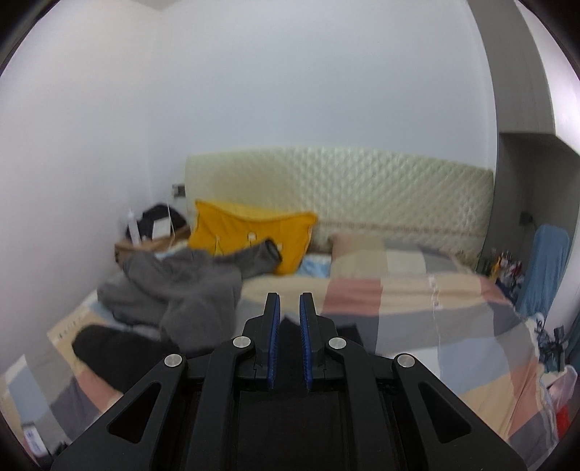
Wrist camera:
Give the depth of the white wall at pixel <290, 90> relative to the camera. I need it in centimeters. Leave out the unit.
92
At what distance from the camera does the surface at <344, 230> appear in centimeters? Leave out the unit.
101
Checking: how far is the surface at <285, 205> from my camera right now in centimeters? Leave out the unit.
104
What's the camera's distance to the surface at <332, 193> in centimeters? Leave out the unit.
97
